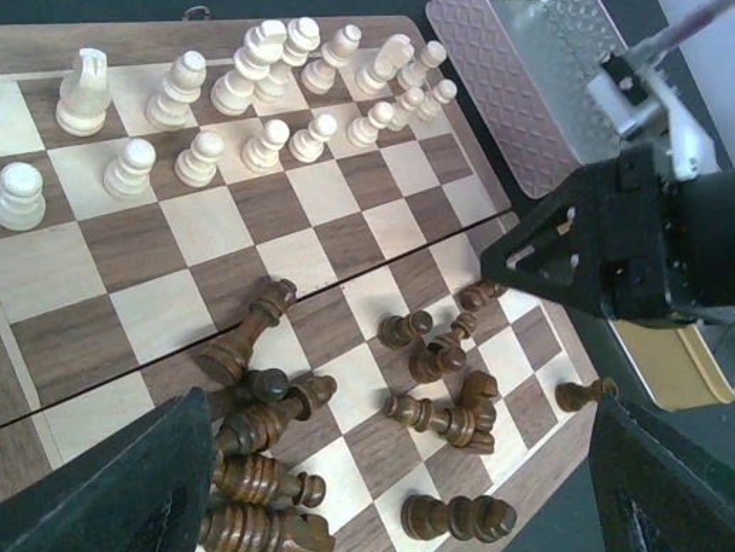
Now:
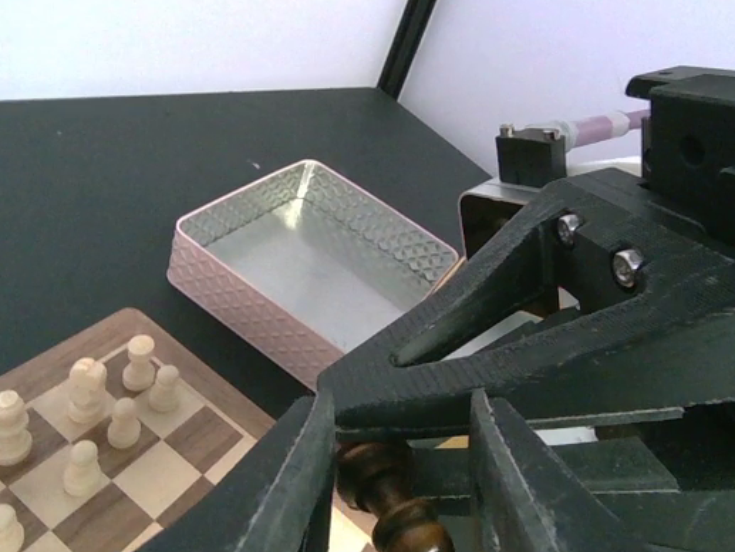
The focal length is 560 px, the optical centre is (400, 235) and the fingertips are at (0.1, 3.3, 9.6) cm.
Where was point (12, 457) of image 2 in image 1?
[321, 87]
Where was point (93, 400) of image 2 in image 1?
[389, 76]
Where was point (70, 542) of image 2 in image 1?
[346, 176]
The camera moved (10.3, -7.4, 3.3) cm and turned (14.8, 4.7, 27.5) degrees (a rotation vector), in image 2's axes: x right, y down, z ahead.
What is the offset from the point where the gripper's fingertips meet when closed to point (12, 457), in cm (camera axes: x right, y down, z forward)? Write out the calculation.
In image 1: (321, 87)
Lens distortion: small
With the camera's turn undone = (321, 87) rotated by (-14.8, -4.7, -27.5) degrees = (252, 292)
Disparity in x = 252 - 12 = 240 px
Pixels from centre = 252 - 400 = -148 px
Depth = (focal length · move right - pixels from centre · move ahead) / disparity = (560 · 10.3 - (-148) · 3.3) / 240 = (5768 - (-488.4)) / 240 = 6256.4 / 240 = 26.1 cm
Right of the camera ≈ -18.4 cm
Down from the camera ≈ 10.5 cm
Offset = (right, down, depth) - fingertips = (-18.4, 10.5, 26.1) - (0.1, 3.3, 9.6) = (-18.5, 7.2, 16.5) cm
Is that point where the fingertips would close? no
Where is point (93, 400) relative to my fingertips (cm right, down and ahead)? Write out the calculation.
In image 1: (389, 76)
Lens distortion: small
With the camera's turn undone = (389, 76) rotated by (-14.8, -4.7, -27.5) degrees = (309, 252)
Disparity in x = 309 - 93 = 216 px
Pixels from centre = 309 - 400 = -91 px
Depth = (focal length · move right - pixels from centre · move ahead) / disparity = (560 · 10.3 - (-91) · 3.3) / 216 = (5768 - (-300.3)) / 216 = 6068.3 / 216 = 28.1 cm
Right of the camera ≈ -15.6 cm
Down from the camera ≈ 8.4 cm
Offset = (right, down, depth) - fingertips = (-15.6, 8.4, 28.1) - (0.1, 3.3, 9.6) = (-15.7, 5.1, 18.5) cm
Is that point where the fingertips would close? no
